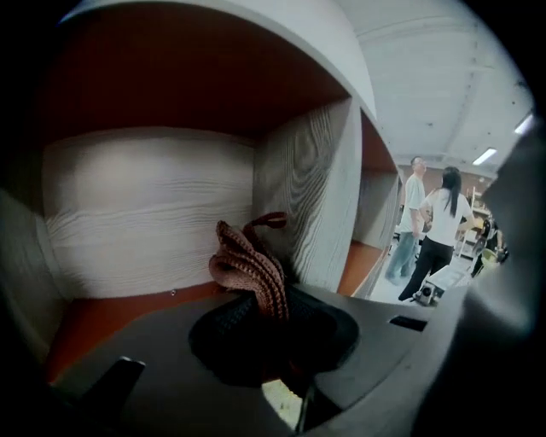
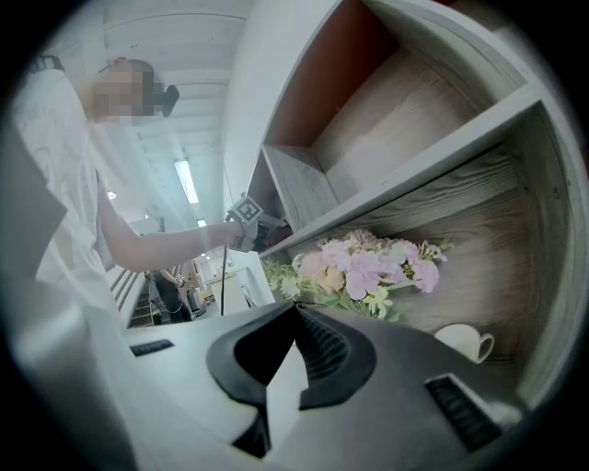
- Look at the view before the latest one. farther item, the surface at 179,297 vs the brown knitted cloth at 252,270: surface at 179,297
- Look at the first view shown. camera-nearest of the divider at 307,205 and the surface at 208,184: divider at 307,205
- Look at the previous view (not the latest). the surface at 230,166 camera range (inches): 5.9
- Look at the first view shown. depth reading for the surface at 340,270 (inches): 3.5
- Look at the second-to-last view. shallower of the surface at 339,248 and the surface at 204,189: surface at 339,248
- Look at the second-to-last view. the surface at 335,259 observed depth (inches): 3.5
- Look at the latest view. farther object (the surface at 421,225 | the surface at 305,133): surface at 305,133
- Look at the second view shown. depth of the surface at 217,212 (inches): 145.8
